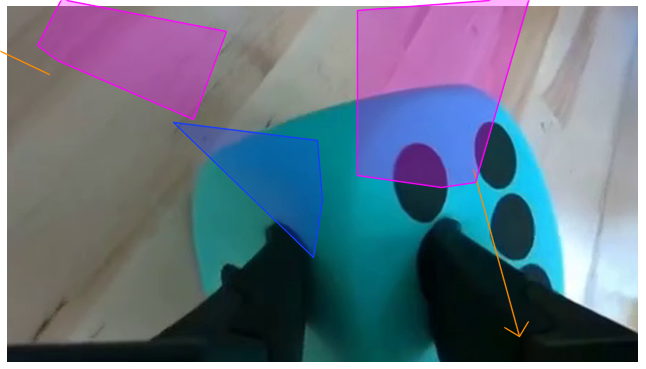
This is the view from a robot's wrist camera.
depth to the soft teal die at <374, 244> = 89 mm
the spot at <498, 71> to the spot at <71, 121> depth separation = 81 mm
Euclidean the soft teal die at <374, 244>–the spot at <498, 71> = 126 mm
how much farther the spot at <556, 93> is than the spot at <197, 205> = 91 mm
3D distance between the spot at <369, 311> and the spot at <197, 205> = 52 mm
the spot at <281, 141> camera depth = 97 mm
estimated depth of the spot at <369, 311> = 88 mm
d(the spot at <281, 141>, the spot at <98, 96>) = 45 mm
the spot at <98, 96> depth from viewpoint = 106 mm
